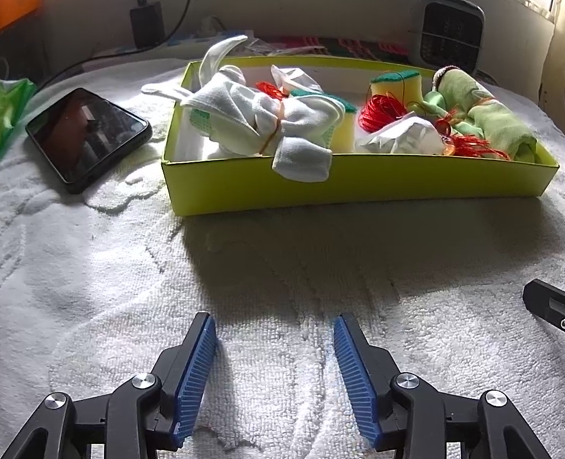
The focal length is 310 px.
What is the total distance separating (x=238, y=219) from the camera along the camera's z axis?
0.526 ft

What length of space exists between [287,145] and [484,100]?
0.639ft

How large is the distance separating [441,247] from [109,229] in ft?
0.605

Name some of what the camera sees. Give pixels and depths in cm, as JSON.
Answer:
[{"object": "black phone", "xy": [89, 139], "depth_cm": 19.1}, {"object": "yellow-green box", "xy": [355, 187], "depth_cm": 15.5}, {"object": "rolled green towel", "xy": [490, 117], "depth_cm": 19.0}, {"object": "white wad", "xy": [400, 137], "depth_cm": 17.0}]

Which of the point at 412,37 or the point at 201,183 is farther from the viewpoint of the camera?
the point at 412,37

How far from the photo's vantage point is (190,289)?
132 millimetres

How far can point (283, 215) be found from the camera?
0.162 metres

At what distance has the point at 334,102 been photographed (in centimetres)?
14.8

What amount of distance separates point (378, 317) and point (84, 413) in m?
0.117

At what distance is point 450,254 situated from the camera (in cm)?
15.1

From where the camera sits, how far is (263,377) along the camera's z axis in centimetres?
10.8

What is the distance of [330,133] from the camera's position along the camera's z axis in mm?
152

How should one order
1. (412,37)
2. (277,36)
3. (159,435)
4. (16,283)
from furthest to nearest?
(277,36) > (412,37) > (16,283) > (159,435)

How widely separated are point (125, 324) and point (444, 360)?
141 mm

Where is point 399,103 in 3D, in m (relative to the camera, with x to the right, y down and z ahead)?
(0.088, -0.095, 0.208)

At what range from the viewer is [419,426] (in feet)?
0.190

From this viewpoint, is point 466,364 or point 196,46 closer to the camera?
point 466,364

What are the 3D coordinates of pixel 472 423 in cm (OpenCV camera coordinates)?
(5.2, 5.2, 6.0)
